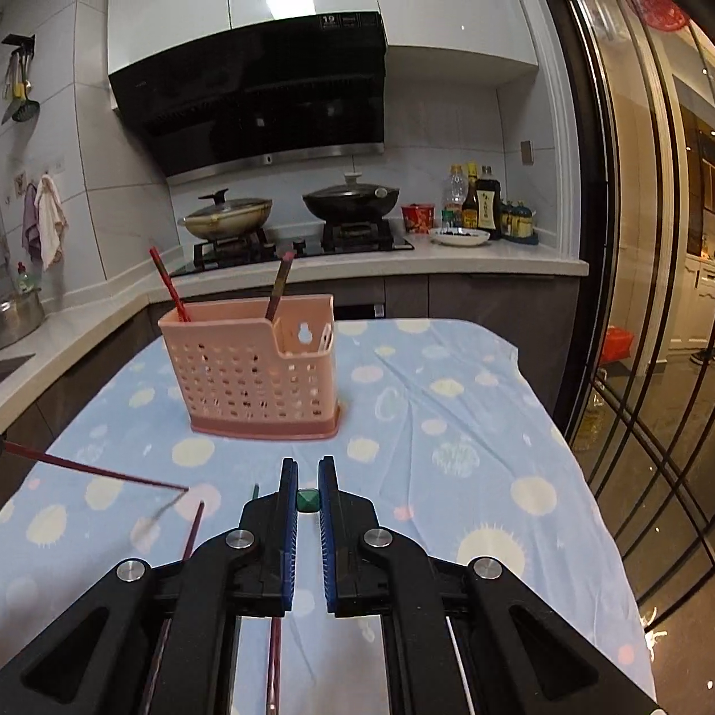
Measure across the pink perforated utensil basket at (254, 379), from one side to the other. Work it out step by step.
Actual size ~ 16.0 cm
Opposite edges: (244, 299), (252, 438)
Apparent size = sqrt((252 - 244)**2 + (438 - 299)**2) = 139 px
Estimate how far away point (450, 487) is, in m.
0.31
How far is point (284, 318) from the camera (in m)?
0.39
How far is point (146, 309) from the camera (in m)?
0.96
